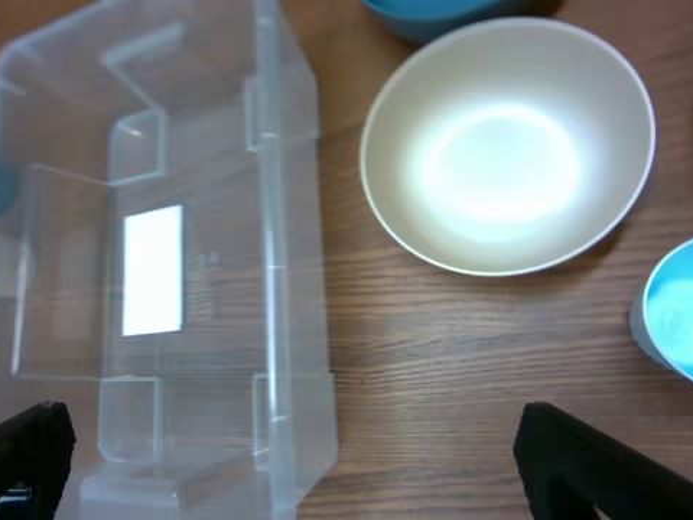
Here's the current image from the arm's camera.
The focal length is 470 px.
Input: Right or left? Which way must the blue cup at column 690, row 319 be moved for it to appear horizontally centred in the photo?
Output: left
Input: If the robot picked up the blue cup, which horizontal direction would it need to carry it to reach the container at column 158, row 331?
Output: left
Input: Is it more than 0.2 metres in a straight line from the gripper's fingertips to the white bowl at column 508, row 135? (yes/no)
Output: yes
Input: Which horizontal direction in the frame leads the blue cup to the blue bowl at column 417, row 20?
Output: left
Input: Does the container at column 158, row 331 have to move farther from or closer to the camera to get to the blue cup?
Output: closer
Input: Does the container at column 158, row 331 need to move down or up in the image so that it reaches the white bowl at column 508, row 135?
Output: up
